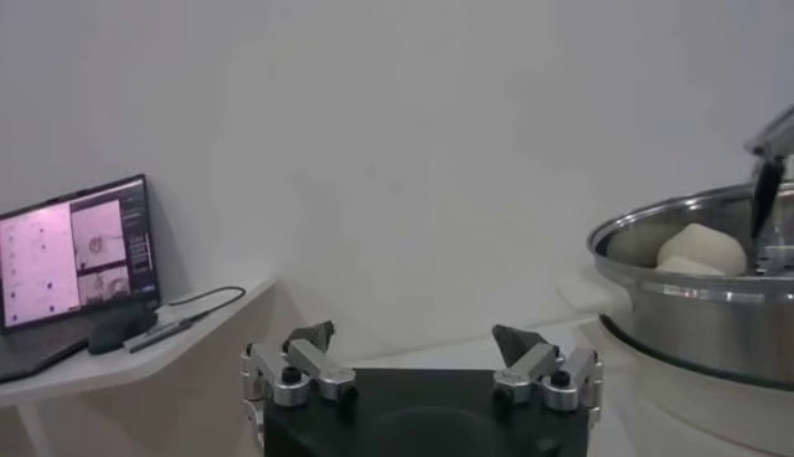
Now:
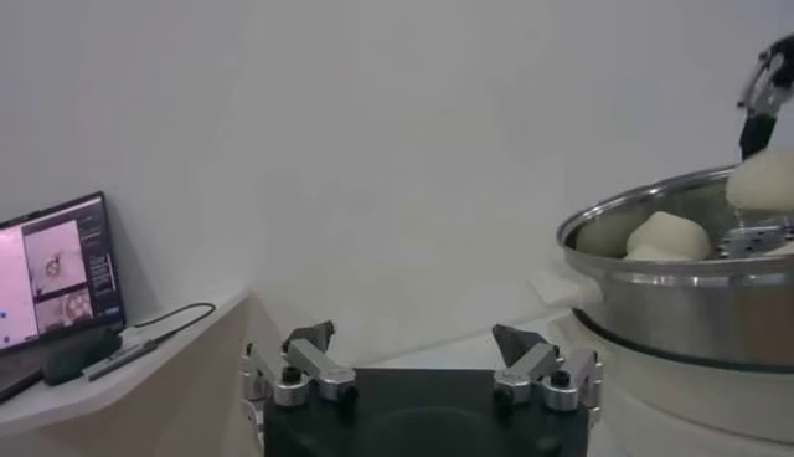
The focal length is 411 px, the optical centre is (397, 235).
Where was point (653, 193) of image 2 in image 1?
[689, 204]
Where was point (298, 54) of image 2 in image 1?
[337, 48]
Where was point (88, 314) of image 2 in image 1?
[126, 291]
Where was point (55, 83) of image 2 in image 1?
[106, 69]
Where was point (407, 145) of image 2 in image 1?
[439, 143]
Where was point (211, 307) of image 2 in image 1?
[241, 291]
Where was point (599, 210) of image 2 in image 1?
[632, 218]
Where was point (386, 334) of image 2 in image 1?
[408, 328]
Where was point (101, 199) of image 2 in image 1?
[142, 181]
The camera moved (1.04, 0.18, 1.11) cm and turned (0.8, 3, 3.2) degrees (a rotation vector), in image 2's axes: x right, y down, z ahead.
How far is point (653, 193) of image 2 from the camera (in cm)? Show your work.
Same point in image 1: (689, 204)
Lens distortion: small
With the camera's turn undone = (689, 204) rotated by (-0.8, -3, -3.2) degrees = (656, 196)
Disparity in x = 656 − 653 = 3 px, too small to triangulate
Estimated depth ≈ 47.1 cm
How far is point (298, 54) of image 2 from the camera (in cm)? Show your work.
Same point in image 1: (337, 48)
Lens distortion: small
With the camera's turn undone = (337, 48) rotated by (-0.8, -3, -3.2) degrees = (305, 57)
Disparity in x = 305 − 298 = 7 px, too small to triangulate
Estimated depth ≈ 70.3 cm
